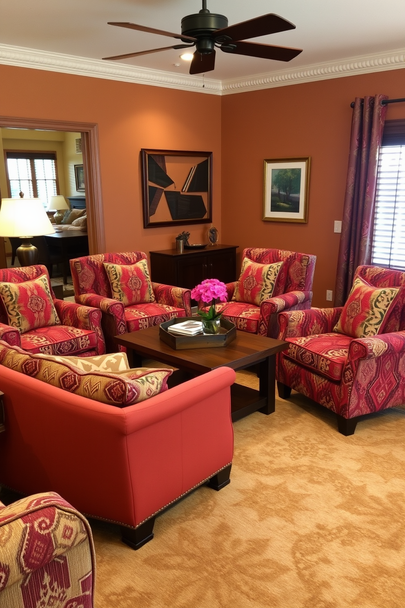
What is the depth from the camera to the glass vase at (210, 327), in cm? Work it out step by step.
Opposite edges: (202, 326), (220, 326)
True span across the line of sight ≈ 12.4 cm
Span in pixels = 220 - 202 = 18 px
Focal length ≈ 500 px
Distance = focal length × true span / span in pixels = 500 × 12.4 / 18 = 344.4 cm
